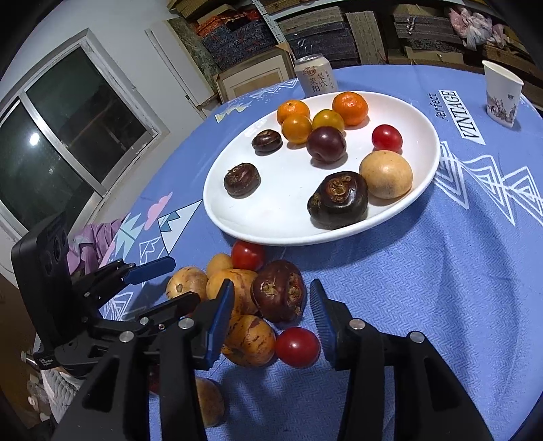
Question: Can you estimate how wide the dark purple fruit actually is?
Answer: 0.034 m

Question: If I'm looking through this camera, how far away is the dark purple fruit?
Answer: It's 0.119 m away.

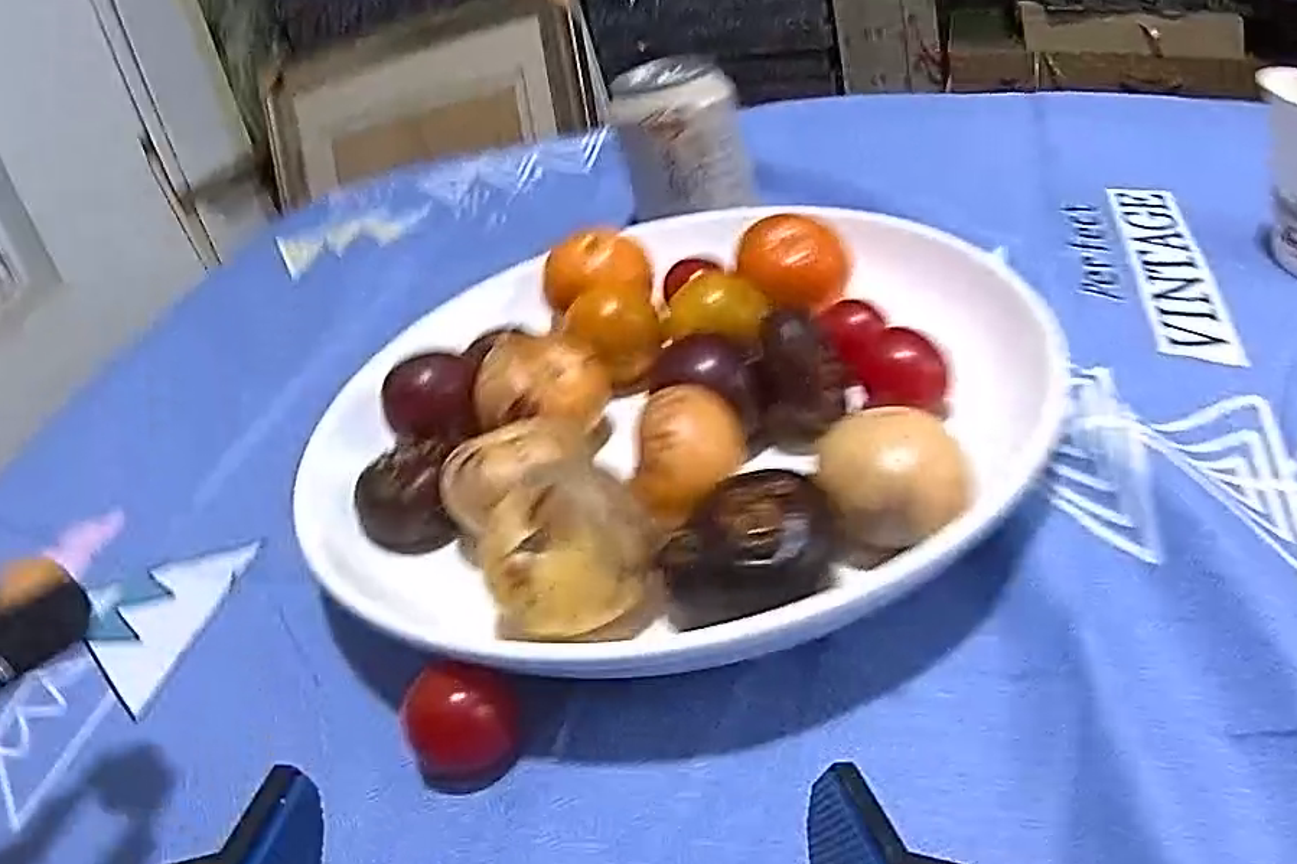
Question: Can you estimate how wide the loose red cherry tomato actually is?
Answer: 0.030 m

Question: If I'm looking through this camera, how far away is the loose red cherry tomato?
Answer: It's 0.218 m away.

